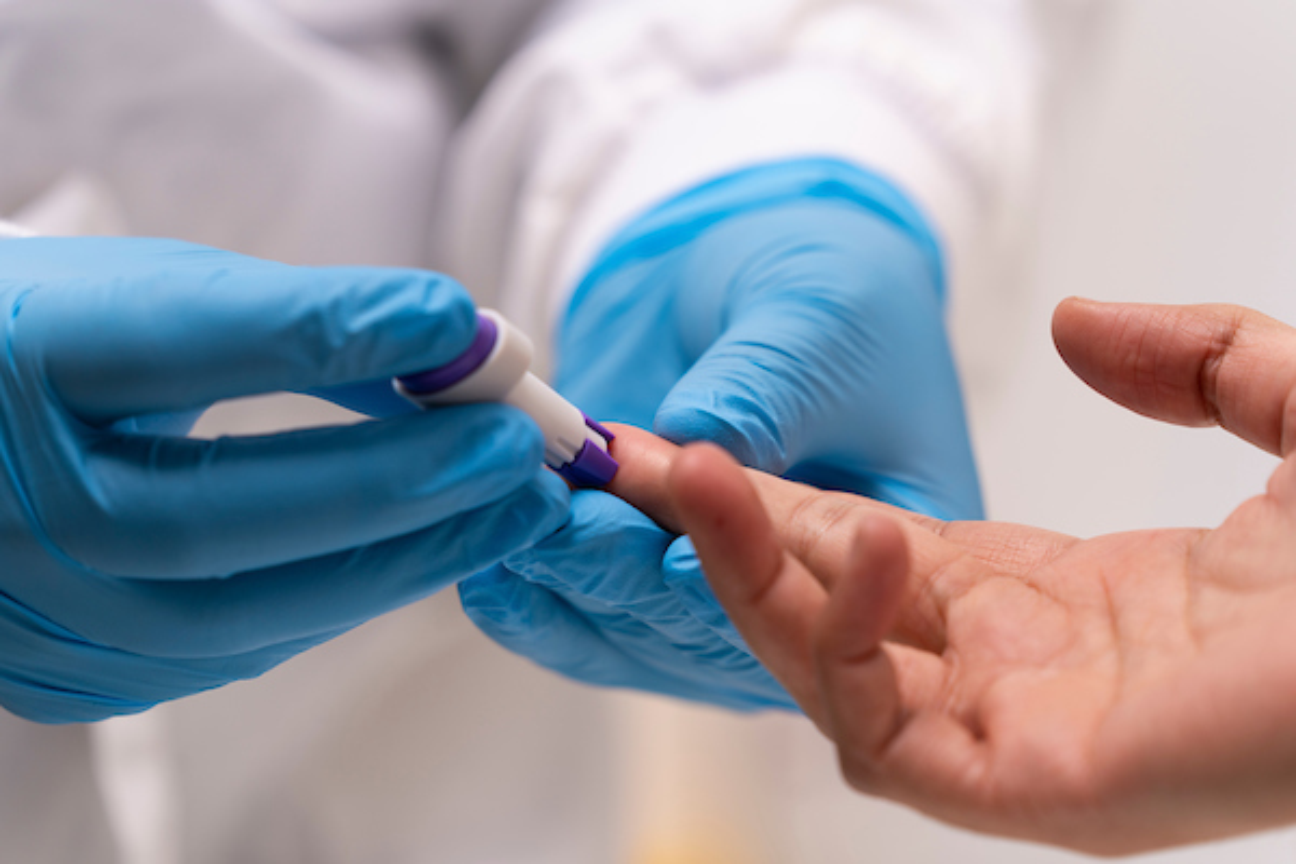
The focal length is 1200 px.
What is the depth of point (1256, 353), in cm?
23.6
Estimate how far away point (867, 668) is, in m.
0.190
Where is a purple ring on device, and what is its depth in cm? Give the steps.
Position in the image: (456, 366)
Edge pixels: (411, 392), (497, 331)
Apparent size = sqrt((497 - 411)^2 + (392 - 331)^2) = 105 px
True size ≈ 1.9 cm
Depth = focal length * true size / apparent size = 1200 * 1.9 / 105 = 21.7 cm
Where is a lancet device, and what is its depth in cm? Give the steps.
Position in the image: (519, 392)
Edge pixels: (456, 357), (616, 467)
Apparent size = sqrt((616 - 456)^2 + (467 - 357)^2) = 194 px
True size ≈ 3.5 cm
Depth = focal length * true size / apparent size = 1200 * 3.5 / 194 = 21.6 cm
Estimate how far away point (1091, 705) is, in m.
0.193
